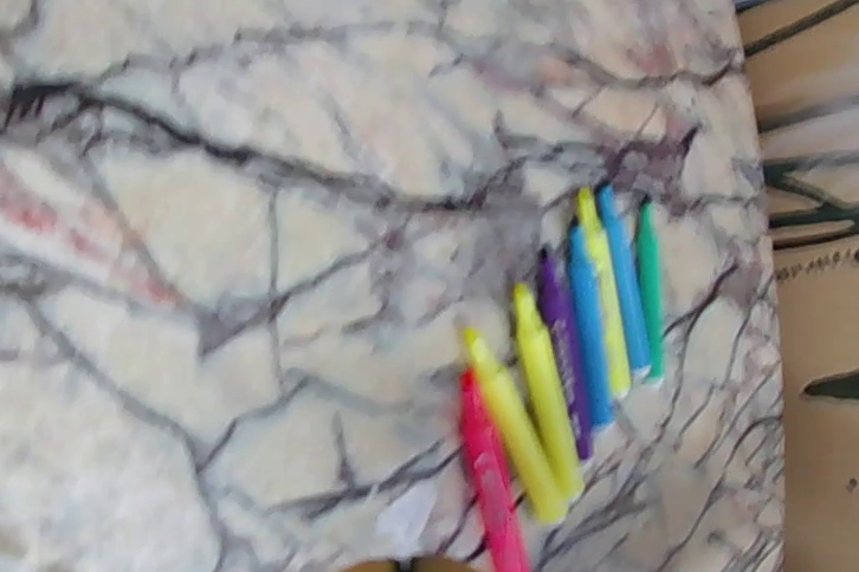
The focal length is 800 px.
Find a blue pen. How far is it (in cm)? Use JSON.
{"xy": [581, 271], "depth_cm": 42.5}
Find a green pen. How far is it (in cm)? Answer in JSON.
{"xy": [648, 262], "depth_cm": 47.9}
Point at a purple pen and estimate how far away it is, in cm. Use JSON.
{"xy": [554, 309], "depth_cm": 40.1}
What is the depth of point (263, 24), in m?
0.306
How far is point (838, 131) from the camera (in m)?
0.707
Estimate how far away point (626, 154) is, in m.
0.502
